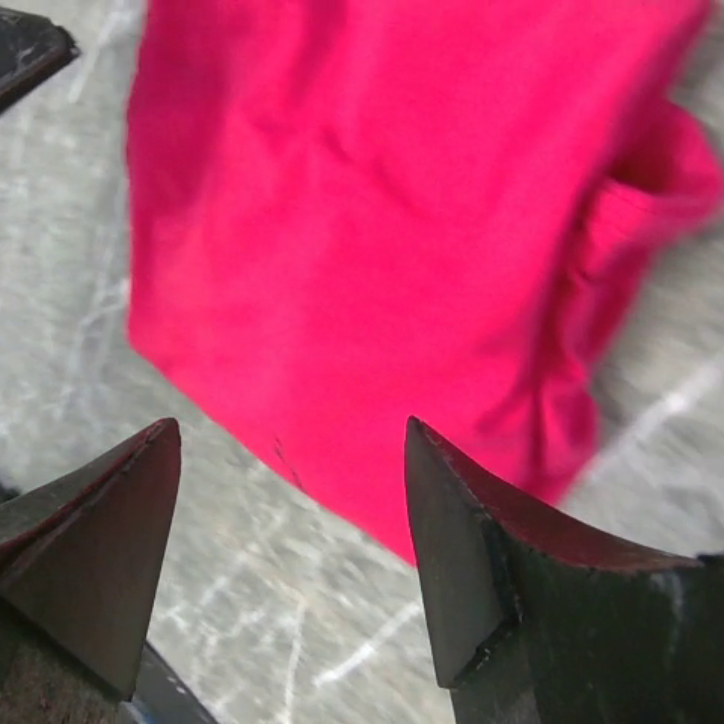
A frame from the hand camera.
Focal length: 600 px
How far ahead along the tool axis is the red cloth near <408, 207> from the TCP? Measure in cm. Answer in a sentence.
The gripper's remaining advance to be level with the red cloth near <408, 207> is 9.1 cm.
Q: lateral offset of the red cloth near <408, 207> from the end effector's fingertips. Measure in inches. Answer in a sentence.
In the left-right direction, the red cloth near <408, 207> is displaced from the claw by 1.5 in to the right.
